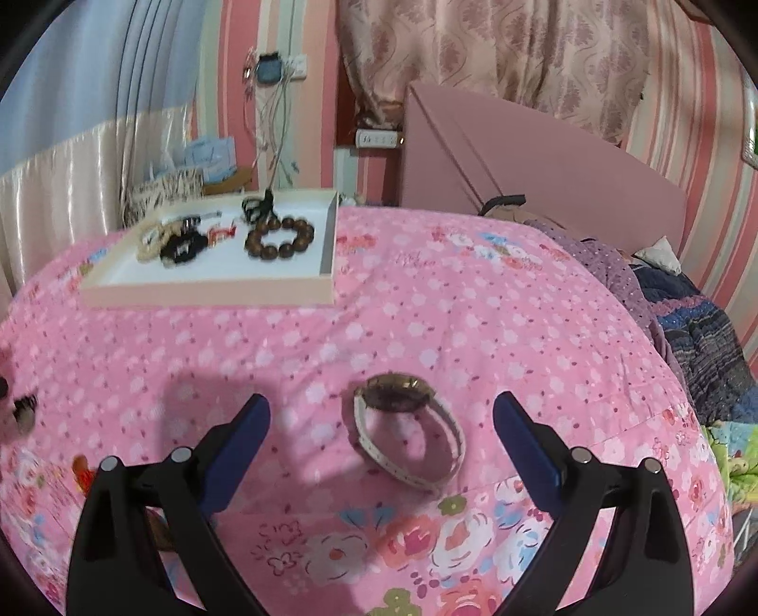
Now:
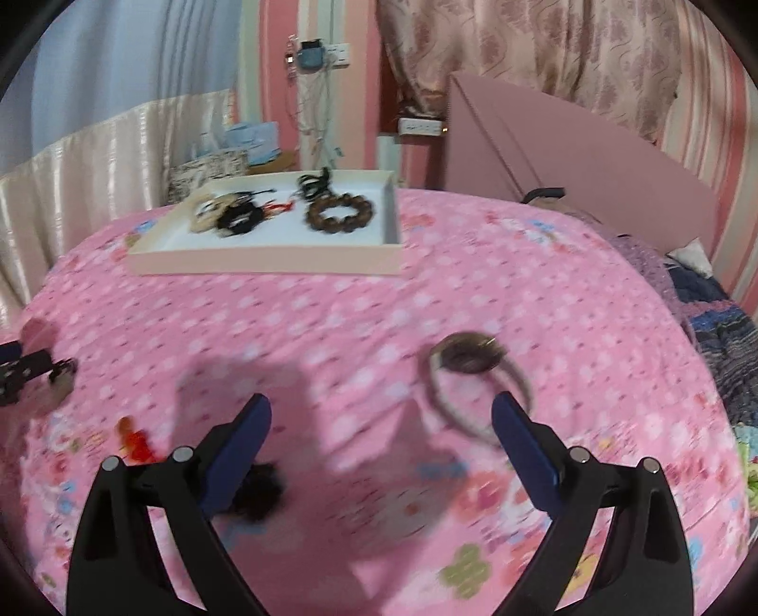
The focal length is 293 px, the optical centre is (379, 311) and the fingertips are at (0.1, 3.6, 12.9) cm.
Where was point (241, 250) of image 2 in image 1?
[180, 284]
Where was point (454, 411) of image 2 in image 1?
[378, 455]
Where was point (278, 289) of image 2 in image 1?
[213, 323]
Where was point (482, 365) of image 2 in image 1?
[411, 405]
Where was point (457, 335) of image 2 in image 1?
[381, 376]
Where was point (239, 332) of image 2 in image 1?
[175, 371]
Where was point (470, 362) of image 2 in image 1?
[397, 402]
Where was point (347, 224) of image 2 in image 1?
[285, 251]
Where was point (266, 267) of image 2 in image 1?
[204, 300]
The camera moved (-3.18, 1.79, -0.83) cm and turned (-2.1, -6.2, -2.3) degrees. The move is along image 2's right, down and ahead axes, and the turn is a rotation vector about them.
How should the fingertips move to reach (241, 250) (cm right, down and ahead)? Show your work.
In image 1: (180, 284)
Lens distortion: too large to triangulate
Depth ≈ 25.5 cm
Right of the camera ≈ -13.3 cm
Down from the camera ≈ -5.9 cm
Offset = (right, down, depth) - fingertips = (-13.3, -5.9, 25.5) - (0.1, 3.6, 12.9) = (-13.4, -9.5, 12.6) cm
Between the fingers? no
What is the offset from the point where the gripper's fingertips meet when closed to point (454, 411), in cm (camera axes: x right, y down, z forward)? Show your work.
In image 1: (378, 455)
Lens distortion: too large to triangulate
Depth ≈ 16.2 cm
Right of the camera ≈ 4.4 cm
Down from the camera ≈ 5.9 cm
Offset = (right, down, depth) - fingertips = (4.4, 5.9, 16.2) - (0.1, 3.6, 12.9) = (4.3, 2.3, 3.3) cm
Between the fingers? no
